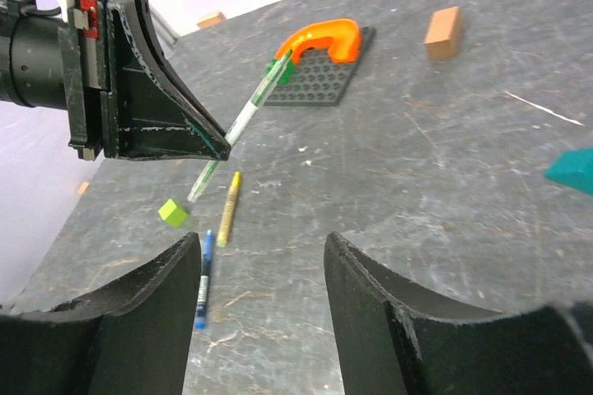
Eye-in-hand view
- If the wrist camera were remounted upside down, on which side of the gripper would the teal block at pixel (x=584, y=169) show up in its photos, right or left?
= left
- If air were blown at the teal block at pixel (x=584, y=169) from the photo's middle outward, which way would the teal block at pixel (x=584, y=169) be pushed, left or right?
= right
